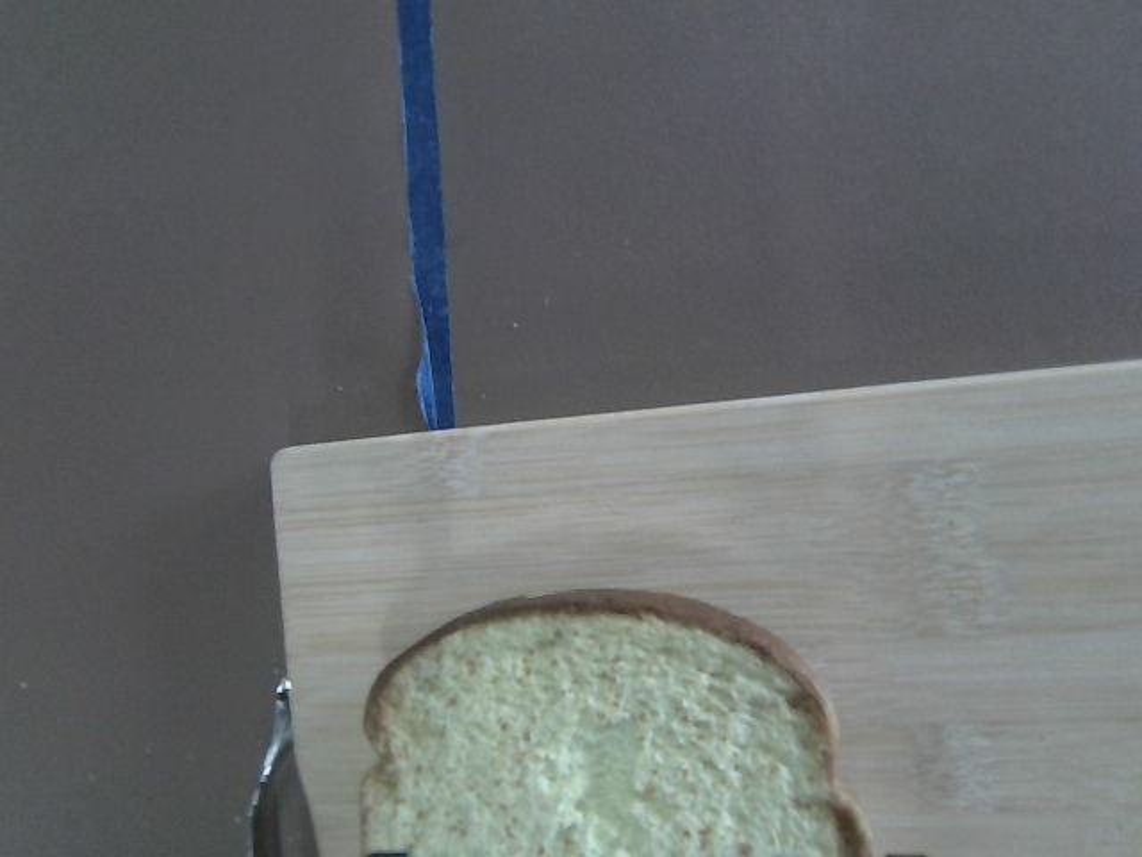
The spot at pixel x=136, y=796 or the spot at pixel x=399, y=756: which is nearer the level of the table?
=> The spot at pixel x=136, y=796 is lower.
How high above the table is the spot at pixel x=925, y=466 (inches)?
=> Its height is 0.7 inches.
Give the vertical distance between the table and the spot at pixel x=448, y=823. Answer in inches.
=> Its height is 1.5 inches.
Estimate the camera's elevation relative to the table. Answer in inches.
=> It's 8.3 inches up.
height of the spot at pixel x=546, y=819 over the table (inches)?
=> It's 1.4 inches up.
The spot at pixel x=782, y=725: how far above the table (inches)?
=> It's 1.4 inches up.
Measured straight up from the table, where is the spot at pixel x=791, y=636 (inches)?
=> Its height is 0.7 inches.
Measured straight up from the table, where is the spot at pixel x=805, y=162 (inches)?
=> It's 0.0 inches up.
